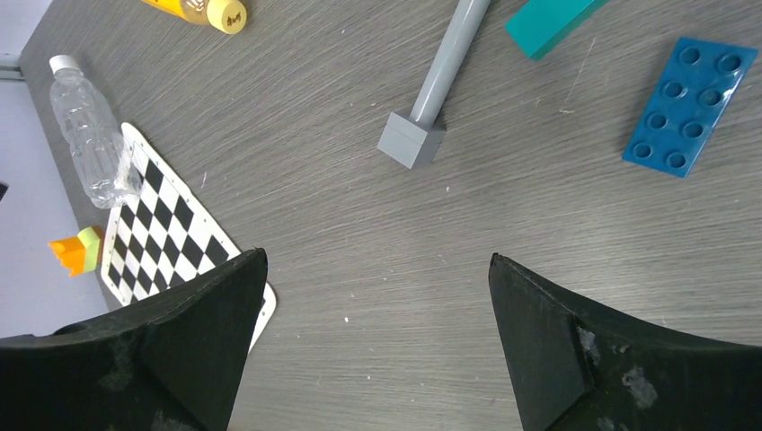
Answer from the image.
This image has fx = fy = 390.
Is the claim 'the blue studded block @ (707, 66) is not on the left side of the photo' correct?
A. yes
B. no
A
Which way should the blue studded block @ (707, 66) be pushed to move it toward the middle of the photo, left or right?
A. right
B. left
B
